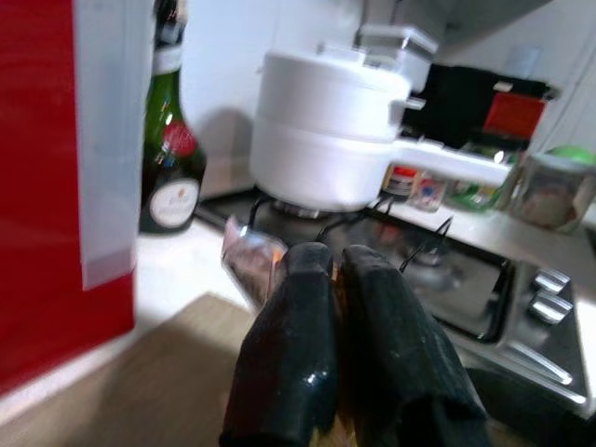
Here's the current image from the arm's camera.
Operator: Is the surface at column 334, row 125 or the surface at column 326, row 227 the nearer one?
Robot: That's the surface at column 334, row 125.
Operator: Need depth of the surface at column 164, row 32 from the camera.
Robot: It's about 0.324 m away.
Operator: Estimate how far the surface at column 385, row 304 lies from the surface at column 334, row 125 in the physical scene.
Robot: Roughly 0.362 m in a straight line.
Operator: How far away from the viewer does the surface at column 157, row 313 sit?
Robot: Depth: 0.273 m.
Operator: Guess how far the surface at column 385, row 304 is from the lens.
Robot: Around 0.065 m.
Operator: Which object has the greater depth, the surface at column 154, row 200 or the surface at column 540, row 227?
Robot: My answer is the surface at column 540, row 227.
